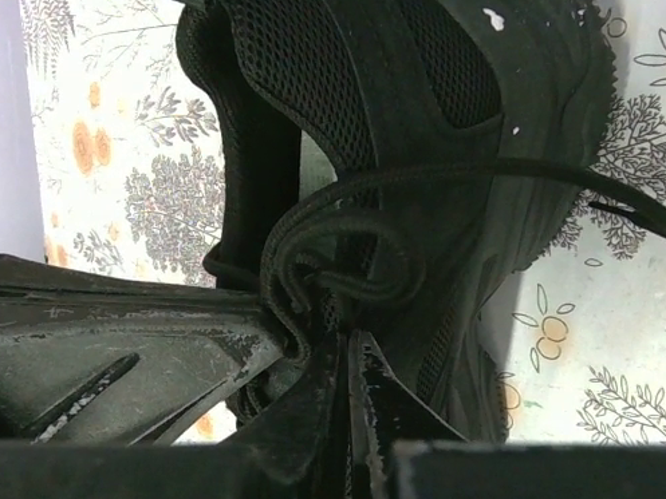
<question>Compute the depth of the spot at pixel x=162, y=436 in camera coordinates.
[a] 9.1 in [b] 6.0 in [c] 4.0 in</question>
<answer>[b] 6.0 in</answer>
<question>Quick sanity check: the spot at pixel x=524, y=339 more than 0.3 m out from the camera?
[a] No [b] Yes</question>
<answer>[a] No</answer>
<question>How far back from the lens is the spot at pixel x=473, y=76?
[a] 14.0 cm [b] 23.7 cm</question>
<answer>[a] 14.0 cm</answer>
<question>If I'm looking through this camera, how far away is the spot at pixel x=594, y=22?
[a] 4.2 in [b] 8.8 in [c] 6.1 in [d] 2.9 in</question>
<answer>[c] 6.1 in</answer>
